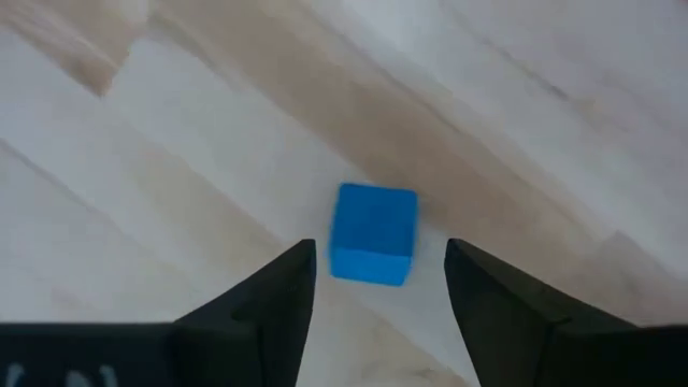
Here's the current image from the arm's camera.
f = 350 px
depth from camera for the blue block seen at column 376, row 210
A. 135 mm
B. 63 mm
A.
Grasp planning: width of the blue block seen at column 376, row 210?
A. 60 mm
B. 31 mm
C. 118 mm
B.
